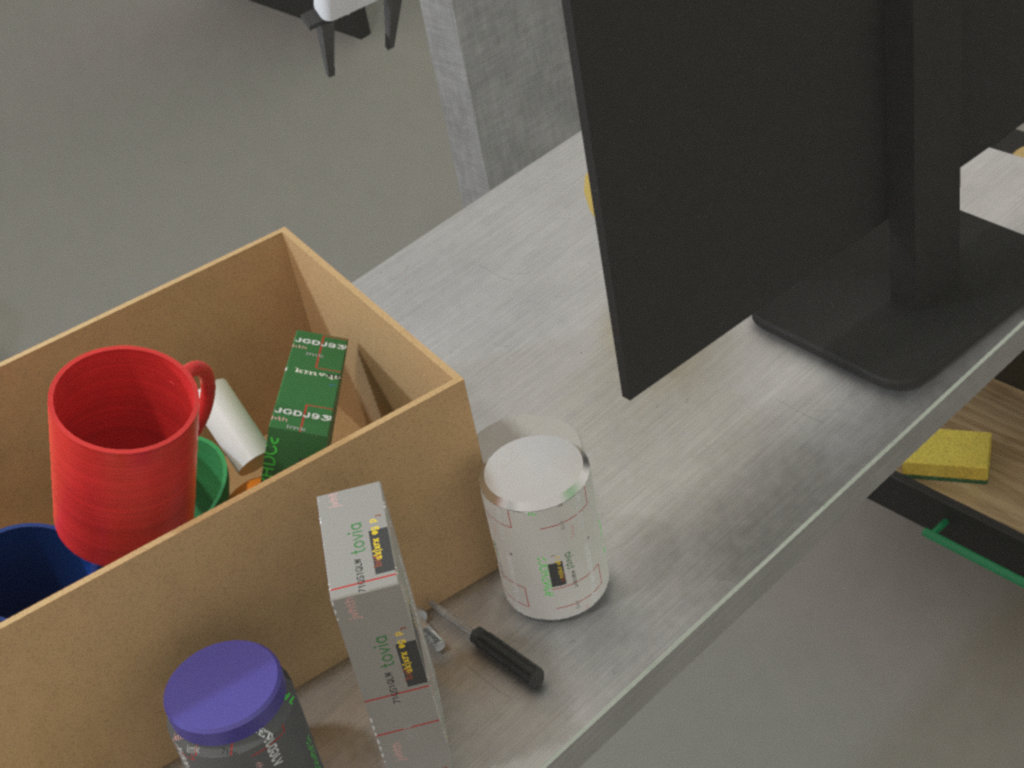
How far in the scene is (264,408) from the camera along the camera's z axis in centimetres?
130.3

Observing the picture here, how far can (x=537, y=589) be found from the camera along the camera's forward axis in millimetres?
1088

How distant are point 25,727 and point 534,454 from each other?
362 mm

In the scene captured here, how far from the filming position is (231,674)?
97.2 centimetres

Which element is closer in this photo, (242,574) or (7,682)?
(7,682)

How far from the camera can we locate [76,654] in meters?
0.983

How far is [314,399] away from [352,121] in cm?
241.3

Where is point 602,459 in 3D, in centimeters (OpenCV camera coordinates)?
(6.9, 5.7, 123.1)

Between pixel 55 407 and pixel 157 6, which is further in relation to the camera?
pixel 157 6

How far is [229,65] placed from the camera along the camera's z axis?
3736 mm

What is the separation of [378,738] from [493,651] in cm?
12.7

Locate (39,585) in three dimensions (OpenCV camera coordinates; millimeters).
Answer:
(-317, 135, 1088)

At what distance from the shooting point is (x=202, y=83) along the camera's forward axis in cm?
368.6

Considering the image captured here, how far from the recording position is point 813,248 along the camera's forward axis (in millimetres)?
1213

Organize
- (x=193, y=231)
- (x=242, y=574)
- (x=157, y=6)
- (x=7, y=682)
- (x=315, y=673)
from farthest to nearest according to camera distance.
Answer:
(x=157, y=6), (x=193, y=231), (x=315, y=673), (x=242, y=574), (x=7, y=682)

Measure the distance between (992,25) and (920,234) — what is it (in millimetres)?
170

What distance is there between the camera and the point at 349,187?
10.566 ft
